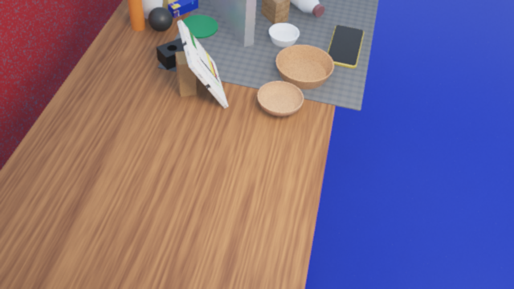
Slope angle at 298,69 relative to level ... 0 degrees
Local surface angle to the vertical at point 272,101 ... 90 degrees
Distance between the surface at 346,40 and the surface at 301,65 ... 5.7 in
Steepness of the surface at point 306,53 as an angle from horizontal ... 70 degrees
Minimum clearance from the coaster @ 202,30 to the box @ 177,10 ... 0.8 in
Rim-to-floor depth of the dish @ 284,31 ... 0.7 in
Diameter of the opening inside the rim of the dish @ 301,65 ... 4.8 in
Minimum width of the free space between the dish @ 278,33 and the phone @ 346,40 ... 3.0 in
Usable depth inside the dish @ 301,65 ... 1.1 in
